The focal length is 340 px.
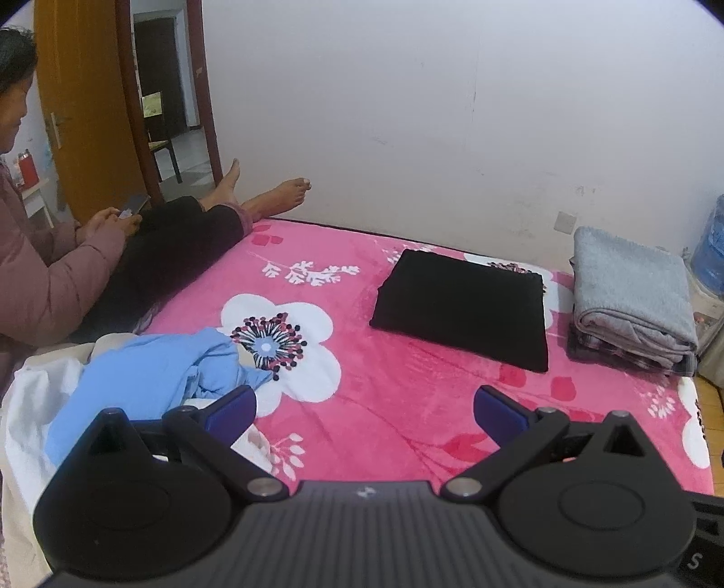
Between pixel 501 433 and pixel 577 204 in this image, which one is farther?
pixel 577 204

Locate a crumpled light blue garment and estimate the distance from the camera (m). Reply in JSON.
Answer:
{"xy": [149, 376], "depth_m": 0.290}

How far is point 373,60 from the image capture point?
1023mm

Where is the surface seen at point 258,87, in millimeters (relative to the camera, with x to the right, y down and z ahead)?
(-472, -1022, 1238)

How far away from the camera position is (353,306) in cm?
55.3

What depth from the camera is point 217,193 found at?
84.3cm

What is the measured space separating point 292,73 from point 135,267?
1.15 m

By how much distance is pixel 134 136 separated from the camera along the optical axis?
1625mm

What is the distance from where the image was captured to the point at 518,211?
1.22m

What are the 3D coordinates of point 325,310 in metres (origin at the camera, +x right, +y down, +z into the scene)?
(-0.059, -0.002, 0.545)

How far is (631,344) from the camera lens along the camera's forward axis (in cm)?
38.6

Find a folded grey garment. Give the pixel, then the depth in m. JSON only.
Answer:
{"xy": [629, 290], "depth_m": 0.394}

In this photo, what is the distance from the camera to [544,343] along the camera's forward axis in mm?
483

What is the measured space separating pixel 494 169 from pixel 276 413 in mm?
1173

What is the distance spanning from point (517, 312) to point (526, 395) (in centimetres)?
16.1

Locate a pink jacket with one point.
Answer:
[49, 267]

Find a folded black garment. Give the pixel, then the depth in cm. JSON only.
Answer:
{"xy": [462, 307], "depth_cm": 54.1}

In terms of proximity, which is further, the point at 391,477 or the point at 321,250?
the point at 321,250

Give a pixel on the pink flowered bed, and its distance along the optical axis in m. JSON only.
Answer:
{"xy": [397, 407], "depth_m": 0.424}

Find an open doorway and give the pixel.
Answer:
(168,104)

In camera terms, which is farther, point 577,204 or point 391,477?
point 577,204

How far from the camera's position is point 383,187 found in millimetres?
1372

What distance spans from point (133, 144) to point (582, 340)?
247.6 cm
